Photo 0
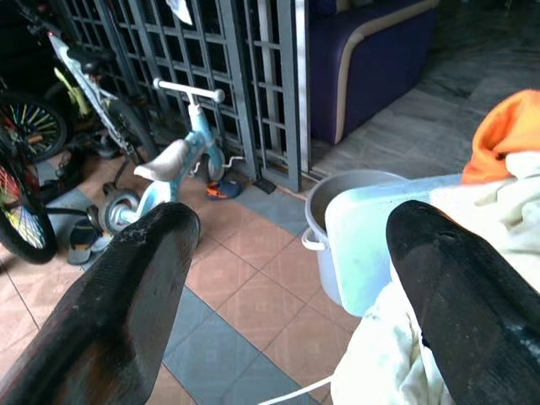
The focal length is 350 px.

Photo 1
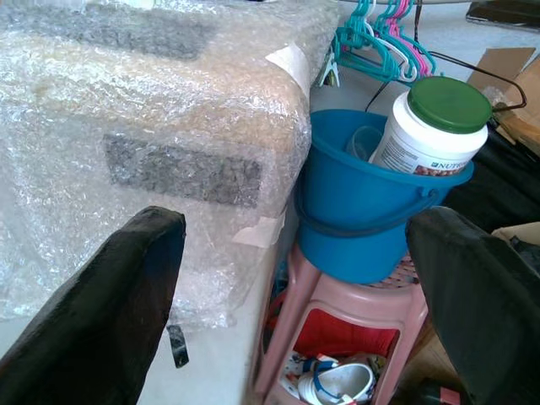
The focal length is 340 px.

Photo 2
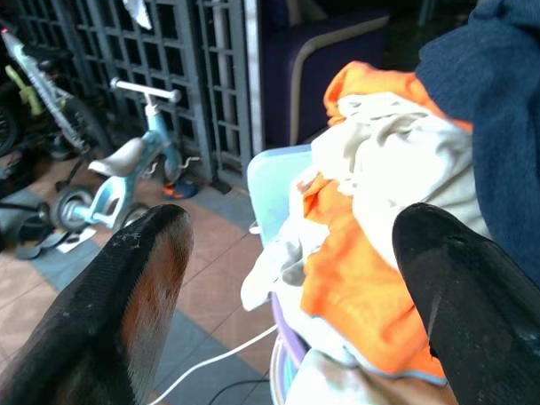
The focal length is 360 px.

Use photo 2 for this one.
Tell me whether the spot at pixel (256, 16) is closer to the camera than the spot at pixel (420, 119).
No.
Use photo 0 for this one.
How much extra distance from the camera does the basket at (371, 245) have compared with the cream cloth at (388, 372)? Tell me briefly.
Close to 12.5 cm.
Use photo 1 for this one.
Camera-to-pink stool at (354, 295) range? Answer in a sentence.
The pink stool at (354, 295) sits about 62.6 cm away.
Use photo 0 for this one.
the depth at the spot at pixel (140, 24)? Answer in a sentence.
I'd estimate 132.7 cm.
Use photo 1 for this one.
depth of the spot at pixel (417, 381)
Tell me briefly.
Close to 76.9 cm.
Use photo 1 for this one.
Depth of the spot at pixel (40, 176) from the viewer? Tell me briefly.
Estimated at 27.8 cm.
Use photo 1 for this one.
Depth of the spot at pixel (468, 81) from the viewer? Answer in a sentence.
The spot at pixel (468, 81) sits about 68.4 cm away.
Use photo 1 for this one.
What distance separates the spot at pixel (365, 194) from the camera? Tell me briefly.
Roughly 47.7 cm from the viewpoint.
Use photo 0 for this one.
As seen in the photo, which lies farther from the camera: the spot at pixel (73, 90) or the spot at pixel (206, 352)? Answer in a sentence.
My answer is the spot at pixel (73, 90).
